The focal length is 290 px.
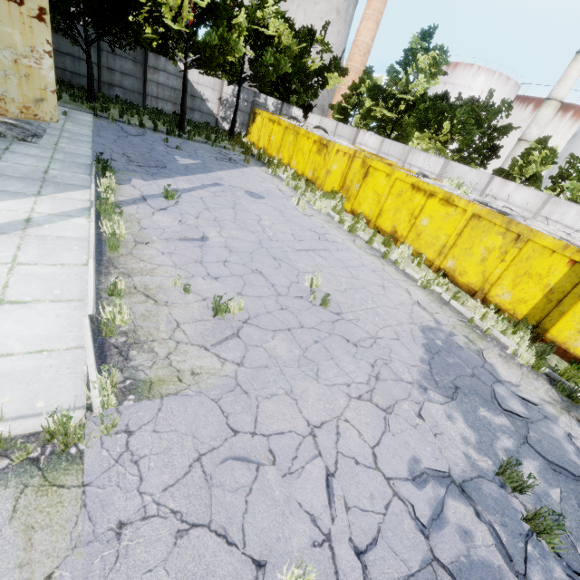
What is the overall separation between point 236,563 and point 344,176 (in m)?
16.9

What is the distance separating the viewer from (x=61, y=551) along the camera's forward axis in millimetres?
2234

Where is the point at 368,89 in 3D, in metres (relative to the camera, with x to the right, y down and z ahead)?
(6.15, -15.76, 22.77)

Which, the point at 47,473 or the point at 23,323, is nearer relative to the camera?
the point at 47,473

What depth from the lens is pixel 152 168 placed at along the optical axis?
1082cm

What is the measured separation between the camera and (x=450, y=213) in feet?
33.5

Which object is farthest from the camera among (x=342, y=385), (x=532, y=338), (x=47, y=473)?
(x=532, y=338)

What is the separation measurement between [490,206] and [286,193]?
26.8ft

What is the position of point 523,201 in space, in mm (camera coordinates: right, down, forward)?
(11611, -4397, 14430)

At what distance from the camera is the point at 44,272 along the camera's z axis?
465 cm

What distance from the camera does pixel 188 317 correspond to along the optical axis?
4.77 meters

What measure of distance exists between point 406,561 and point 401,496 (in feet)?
2.10

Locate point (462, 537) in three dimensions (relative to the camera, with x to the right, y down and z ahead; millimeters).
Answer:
(1915, 2749, 3217)

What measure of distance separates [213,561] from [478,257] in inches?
408

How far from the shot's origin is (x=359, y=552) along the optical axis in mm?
2824

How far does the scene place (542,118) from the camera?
120ft

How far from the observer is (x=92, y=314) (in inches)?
160

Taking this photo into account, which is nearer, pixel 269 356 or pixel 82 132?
pixel 269 356

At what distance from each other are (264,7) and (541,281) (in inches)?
877

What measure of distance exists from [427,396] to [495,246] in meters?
6.59

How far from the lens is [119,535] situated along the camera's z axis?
2408 millimetres

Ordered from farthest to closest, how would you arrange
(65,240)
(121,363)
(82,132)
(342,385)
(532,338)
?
(82,132) > (532,338) > (65,240) > (342,385) > (121,363)

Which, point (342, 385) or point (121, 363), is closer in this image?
point (121, 363)
